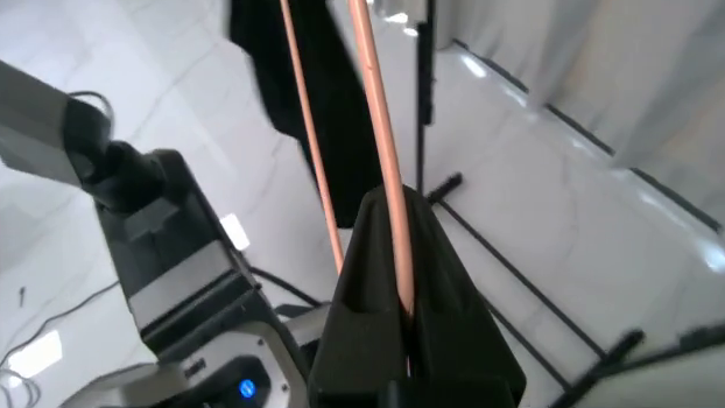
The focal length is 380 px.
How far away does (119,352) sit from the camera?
3.890 ft

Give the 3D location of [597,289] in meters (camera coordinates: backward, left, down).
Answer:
(-1.160, -0.728, 0.265)

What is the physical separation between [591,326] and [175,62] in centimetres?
217.4

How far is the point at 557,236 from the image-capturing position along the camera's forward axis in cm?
126.4

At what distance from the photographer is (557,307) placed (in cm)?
115.0

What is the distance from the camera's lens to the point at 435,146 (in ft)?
4.98

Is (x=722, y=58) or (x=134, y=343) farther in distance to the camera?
(x=134, y=343)

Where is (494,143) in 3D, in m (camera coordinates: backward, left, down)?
(-1.485, -0.520, -0.236)

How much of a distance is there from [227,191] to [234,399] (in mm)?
1169

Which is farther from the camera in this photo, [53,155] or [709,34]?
[709,34]

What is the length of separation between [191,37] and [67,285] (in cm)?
141.0

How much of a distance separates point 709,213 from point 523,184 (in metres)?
0.56

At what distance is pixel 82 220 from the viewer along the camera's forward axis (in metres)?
1.47

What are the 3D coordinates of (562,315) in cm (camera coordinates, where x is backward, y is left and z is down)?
(-113.3, -60.5, 33.7)

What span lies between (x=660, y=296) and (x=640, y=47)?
75.2 centimetres

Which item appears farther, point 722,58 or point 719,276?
point 719,276

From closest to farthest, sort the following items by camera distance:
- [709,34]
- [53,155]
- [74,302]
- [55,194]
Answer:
1. [53,155]
2. [709,34]
3. [74,302]
4. [55,194]

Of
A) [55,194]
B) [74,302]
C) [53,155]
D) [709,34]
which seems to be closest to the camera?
[53,155]

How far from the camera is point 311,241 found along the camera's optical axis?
1.35 meters

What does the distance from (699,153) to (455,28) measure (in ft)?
3.45

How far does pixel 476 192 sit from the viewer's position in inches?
54.62

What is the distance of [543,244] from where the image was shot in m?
1.25

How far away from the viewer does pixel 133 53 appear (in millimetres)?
2061
